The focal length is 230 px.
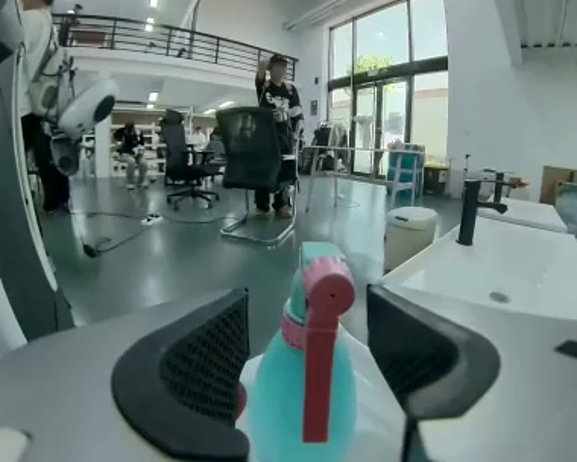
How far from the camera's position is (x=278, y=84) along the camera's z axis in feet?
5.971

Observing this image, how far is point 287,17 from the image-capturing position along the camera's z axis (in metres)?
4.442

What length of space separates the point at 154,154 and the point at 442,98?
560.4cm

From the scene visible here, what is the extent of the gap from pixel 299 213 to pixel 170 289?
61.24 inches

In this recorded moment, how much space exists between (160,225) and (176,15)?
4.956m

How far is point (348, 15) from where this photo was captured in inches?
148.33

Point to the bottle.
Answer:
[293, 408]

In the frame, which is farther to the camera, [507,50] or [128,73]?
[128,73]

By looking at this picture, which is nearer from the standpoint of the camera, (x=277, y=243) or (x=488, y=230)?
(x=488, y=230)

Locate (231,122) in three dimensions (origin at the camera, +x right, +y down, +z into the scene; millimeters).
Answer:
(-411, -739, 1457)

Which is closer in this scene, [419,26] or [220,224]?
[220,224]

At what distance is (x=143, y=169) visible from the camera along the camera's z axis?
3246 mm

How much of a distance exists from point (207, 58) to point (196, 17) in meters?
0.998

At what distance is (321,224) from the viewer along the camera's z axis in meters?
2.146

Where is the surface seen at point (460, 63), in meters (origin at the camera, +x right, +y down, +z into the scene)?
(2.967, -2.736, 2.596)

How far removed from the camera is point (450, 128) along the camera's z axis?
124.54 inches

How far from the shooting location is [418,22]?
9.537ft

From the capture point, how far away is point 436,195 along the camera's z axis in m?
3.476
